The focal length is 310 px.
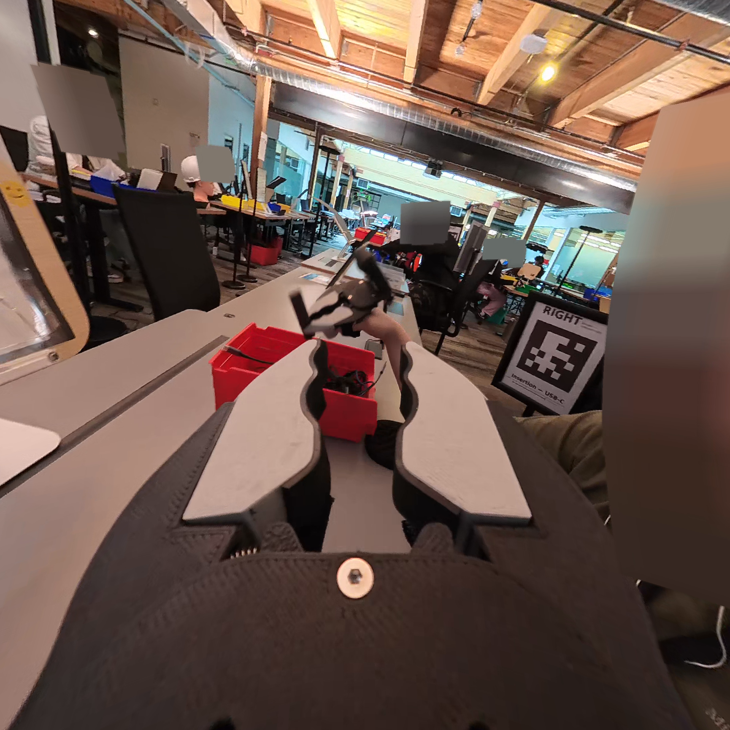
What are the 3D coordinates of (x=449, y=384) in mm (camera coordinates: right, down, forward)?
(27, 6, 99)

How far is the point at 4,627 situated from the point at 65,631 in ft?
1.189

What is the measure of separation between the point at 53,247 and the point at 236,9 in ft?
19.025

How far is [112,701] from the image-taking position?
0.038 m

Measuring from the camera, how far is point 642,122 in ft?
15.296

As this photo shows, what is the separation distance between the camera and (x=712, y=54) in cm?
242.4

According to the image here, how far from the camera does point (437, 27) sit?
153.78 inches

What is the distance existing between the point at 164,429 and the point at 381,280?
0.426 m

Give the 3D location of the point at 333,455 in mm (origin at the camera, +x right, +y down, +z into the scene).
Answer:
(-54, 155, 524)

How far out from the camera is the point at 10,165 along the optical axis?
1.088 ft

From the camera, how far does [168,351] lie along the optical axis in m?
0.674

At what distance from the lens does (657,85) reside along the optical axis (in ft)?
12.603

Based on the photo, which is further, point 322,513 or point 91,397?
point 91,397

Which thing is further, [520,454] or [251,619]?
[520,454]

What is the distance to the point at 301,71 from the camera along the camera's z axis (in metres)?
4.689

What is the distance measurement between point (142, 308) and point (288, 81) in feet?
15.683

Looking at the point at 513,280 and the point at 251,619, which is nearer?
the point at 251,619
